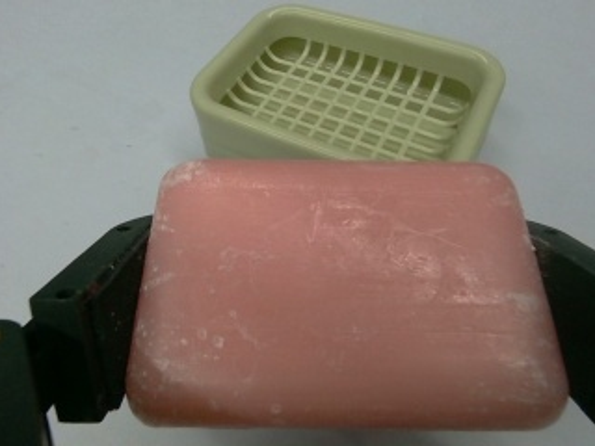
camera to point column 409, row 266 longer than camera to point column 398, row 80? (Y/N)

N

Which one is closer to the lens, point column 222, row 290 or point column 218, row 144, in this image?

point column 222, row 290

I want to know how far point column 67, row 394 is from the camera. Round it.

around 7 cm

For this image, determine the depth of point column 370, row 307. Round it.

around 7 cm

